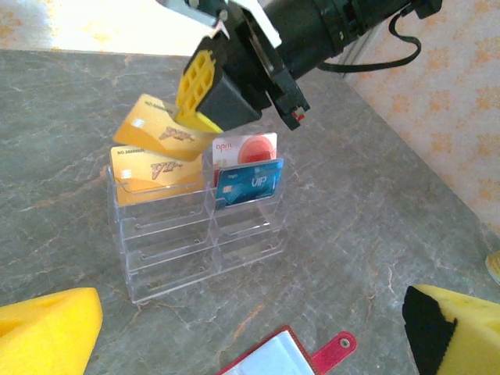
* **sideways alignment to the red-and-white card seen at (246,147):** 0.5cm left
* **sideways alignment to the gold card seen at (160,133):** 7.9cm left
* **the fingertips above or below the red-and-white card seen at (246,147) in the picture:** below
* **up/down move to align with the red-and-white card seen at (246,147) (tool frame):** 4.1cm down
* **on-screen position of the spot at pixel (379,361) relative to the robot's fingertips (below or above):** below
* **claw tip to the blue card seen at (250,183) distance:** 27.3cm
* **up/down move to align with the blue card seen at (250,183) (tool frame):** 8.2cm down
